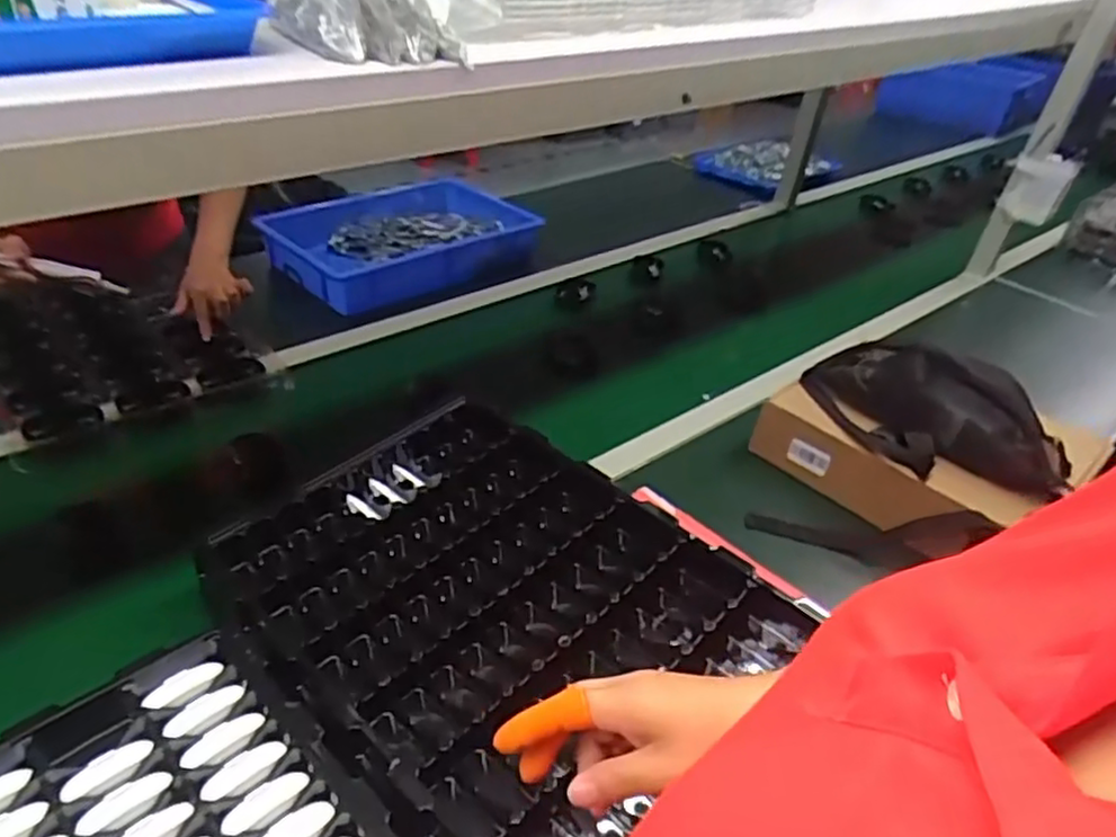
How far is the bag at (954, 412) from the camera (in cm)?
87.3
